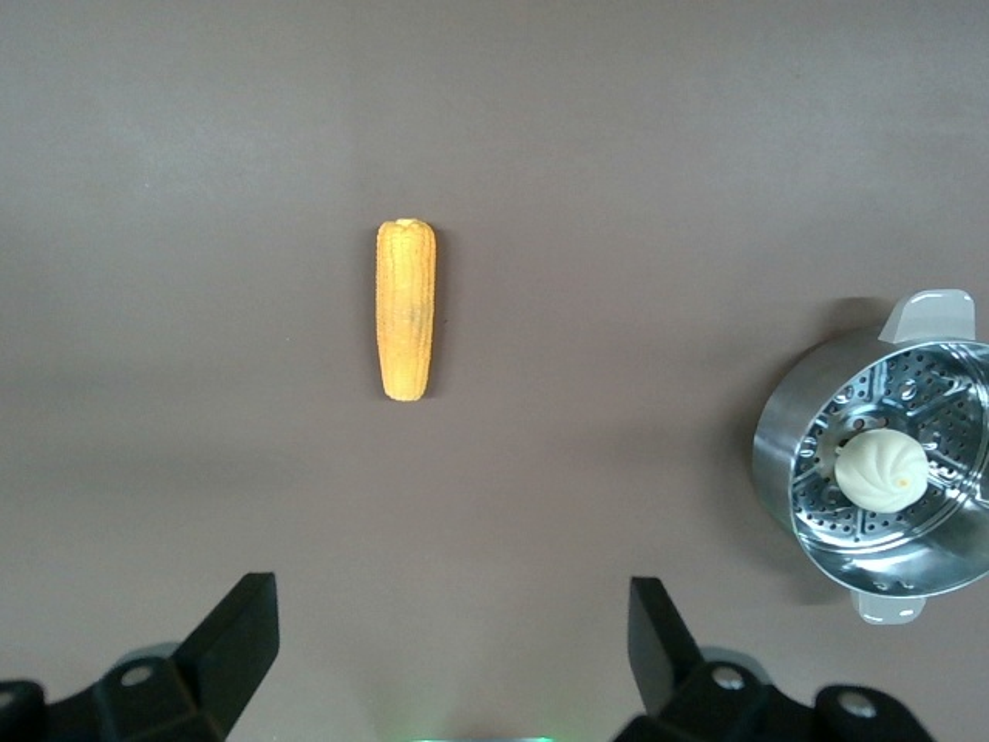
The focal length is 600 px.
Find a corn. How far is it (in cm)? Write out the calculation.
Location: (407, 309)
Edges: (406, 218), (406, 401)
Size in the image = 401 - 218 = 183 px
Real size ≈ 15.6 cm
Distance from the camera = focal length * real size / size in the image = 600 * 15.6 / 183 = 51.1 cm
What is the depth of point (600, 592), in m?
0.622
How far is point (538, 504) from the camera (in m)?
0.595
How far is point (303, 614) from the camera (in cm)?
62.3
